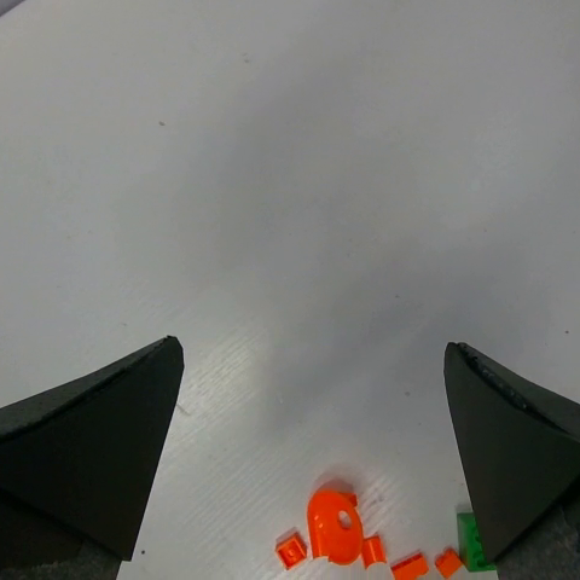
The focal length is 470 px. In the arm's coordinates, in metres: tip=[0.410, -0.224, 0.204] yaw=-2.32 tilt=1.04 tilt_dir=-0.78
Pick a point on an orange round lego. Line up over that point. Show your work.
Orange round lego: at (335, 523)
Where the gripper would land: (313, 360)
Error right in the image ≈ 0.017 m
Error up in the image ≈ -0.109 m
Image right, in the arm's axes = (cos(yaw), sin(yaw)) = (cos(-2.32), sin(-2.32)) = (-0.681, -0.732)
Image up, in the arm's axes = (-sin(yaw), cos(yaw)) = (0.732, -0.681)
Move = error right × image right + error up × image up = 0.017 × (-0.681, -0.732) + (-0.109) × (0.732, -0.681) = (-0.091, 0.062) m
Goal = tip + move = (0.410, -0.224) + (-0.091, 0.062) = (0.319, -0.162) m
Length of the move = √((-0.091)² + 0.062²) = 0.110 m
Lined up to begin with (within 0.02 m)? 0.110 ≥ 0.02, so no
